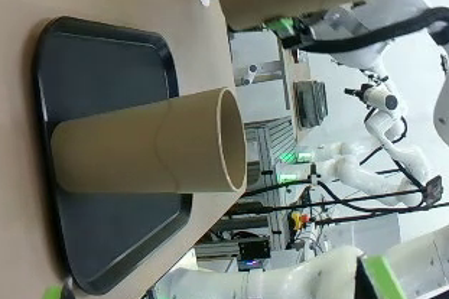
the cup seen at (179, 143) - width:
71 millimeters
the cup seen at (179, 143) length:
167 millimeters
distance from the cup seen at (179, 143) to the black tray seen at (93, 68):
192 millimeters
